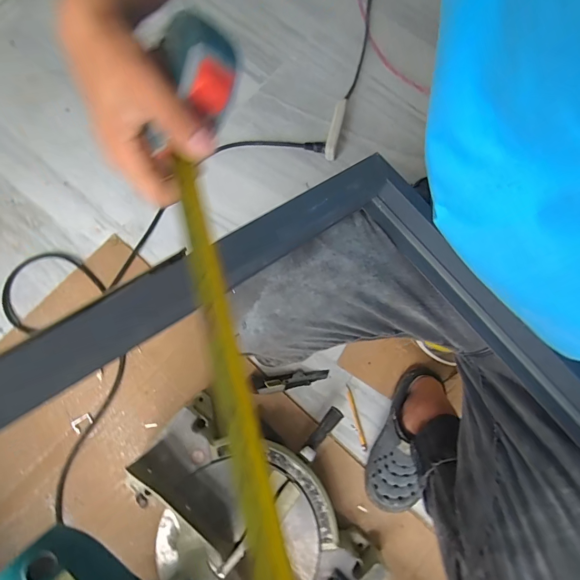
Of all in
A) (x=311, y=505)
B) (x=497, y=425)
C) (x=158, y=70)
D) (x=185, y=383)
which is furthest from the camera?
(x=185, y=383)

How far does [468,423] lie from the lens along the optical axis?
476mm

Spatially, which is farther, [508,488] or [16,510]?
[16,510]

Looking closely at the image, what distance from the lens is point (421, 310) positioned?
42.2cm

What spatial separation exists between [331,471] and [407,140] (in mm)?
751

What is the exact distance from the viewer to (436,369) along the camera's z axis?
774mm

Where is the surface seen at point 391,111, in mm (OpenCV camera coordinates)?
(246, -433, 905)

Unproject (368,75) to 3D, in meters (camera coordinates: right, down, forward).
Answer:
(0.193, -0.531, 0.920)

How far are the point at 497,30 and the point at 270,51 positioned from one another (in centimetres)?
80.8

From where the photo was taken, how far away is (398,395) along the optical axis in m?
0.739

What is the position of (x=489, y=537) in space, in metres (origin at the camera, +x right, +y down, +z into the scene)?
(0.202, 0.251, 0.378)

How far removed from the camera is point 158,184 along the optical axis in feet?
0.920

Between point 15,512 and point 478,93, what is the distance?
970 millimetres

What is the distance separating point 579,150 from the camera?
0.238 m

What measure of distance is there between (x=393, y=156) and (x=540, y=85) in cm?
67.4

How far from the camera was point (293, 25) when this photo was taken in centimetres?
93.8

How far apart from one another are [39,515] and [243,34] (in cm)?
110.0

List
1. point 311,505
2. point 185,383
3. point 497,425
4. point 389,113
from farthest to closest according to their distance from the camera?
point 389,113
point 185,383
point 311,505
point 497,425

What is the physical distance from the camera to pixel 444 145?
1.065ft

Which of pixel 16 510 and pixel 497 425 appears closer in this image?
pixel 497 425

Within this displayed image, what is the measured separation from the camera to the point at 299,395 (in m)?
0.767

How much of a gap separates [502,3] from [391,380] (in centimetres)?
66.6

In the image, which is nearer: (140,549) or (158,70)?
(158,70)
